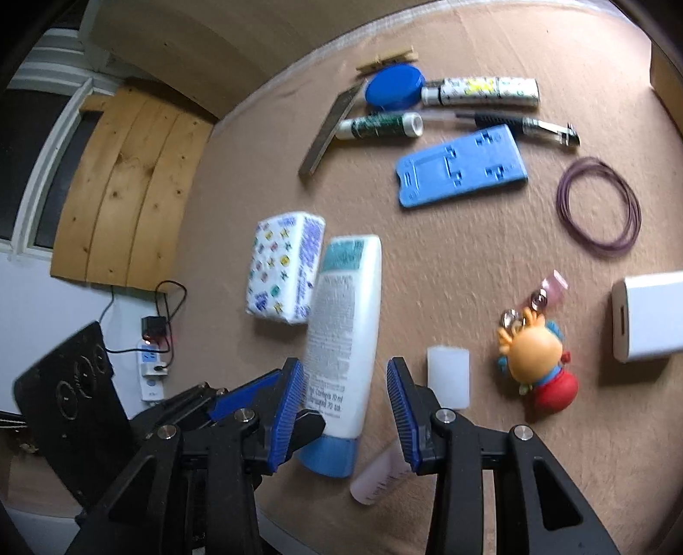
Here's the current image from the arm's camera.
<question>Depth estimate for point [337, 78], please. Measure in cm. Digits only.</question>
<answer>22.7</answer>
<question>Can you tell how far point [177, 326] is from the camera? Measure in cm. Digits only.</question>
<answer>37.4</answer>
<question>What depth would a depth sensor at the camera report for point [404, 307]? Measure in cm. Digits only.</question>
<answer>14.7</answer>
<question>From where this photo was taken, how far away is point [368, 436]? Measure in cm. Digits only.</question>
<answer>14.3</answer>
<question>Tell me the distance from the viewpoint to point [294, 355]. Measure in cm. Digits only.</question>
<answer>19.3</answer>
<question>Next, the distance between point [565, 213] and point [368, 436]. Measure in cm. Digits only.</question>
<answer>17.1</answer>
